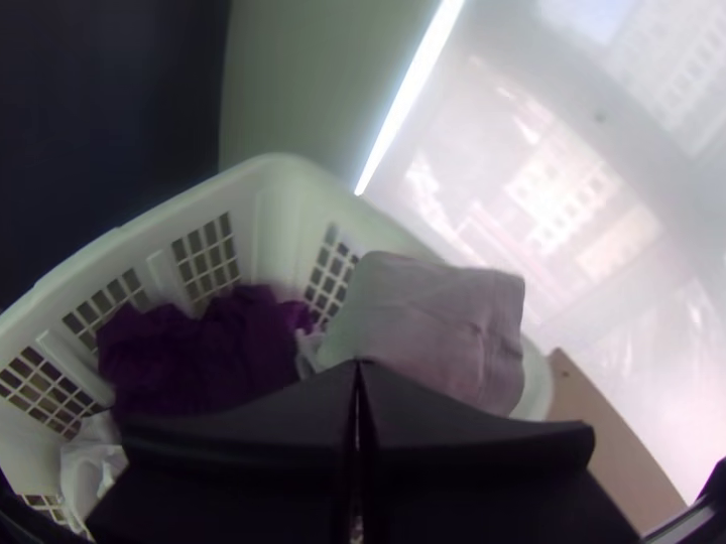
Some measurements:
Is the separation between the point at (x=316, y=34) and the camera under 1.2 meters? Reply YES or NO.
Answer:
YES
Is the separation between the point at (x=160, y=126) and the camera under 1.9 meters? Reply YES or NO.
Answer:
YES
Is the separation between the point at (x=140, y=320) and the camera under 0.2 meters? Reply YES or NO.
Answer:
NO
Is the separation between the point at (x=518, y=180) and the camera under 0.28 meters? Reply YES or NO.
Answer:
NO
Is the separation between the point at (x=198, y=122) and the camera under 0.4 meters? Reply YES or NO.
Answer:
NO
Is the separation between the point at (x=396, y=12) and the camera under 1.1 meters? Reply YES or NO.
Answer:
YES
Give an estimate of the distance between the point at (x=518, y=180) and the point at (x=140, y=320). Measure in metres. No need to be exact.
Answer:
0.56
